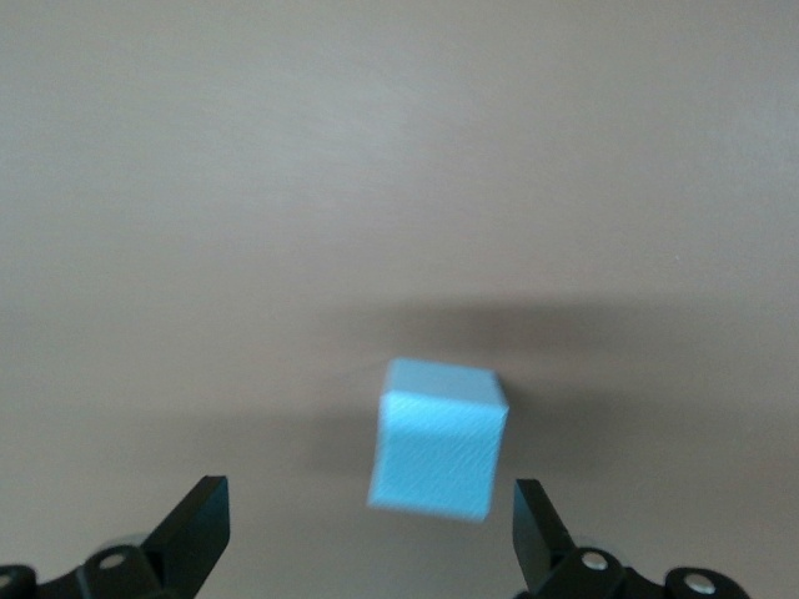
Q1. Which way to the blue block at [437, 437] from the tool tip, left or right? Answer in a sentence.
A1. The answer is right.

Q2. What forward distance along the gripper's pointing direction separates the fingertips from the blue block at [437, 437]? Tell me briefly.
A2. Still 67 mm.

